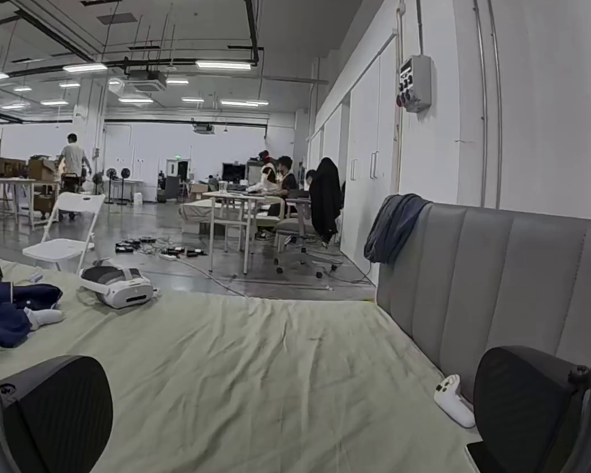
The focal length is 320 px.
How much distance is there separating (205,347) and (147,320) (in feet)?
0.710

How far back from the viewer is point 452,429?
0.460 m

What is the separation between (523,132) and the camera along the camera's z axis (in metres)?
1.588

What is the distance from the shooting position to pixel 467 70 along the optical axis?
156.5 centimetres

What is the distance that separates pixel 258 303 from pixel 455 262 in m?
0.655

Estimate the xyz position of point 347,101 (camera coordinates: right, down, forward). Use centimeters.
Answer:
(81.9, -207.0, 462.0)

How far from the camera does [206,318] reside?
35.33 inches

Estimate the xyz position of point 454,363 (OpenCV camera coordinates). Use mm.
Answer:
(334, 277, 605)

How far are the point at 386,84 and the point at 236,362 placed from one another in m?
2.885

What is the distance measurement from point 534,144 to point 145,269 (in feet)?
10.798

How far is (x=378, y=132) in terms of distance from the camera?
3055 mm

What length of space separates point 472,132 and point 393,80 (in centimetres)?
126.5

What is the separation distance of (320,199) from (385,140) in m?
0.826

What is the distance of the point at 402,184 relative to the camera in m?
2.463

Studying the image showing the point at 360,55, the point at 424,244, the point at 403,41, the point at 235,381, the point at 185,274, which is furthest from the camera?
the point at 360,55

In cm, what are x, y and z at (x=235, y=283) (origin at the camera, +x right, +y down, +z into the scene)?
(-51.7, 41.5, 276.6)

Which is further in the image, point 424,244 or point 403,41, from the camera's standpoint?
point 403,41

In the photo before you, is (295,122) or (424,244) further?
(295,122)

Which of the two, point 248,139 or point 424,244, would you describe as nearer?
point 424,244

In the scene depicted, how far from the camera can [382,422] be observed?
496mm

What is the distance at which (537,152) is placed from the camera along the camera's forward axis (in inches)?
62.17

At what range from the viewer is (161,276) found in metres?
2.714

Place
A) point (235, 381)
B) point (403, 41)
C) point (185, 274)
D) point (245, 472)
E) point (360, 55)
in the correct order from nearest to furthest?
point (245, 472)
point (235, 381)
point (403, 41)
point (185, 274)
point (360, 55)
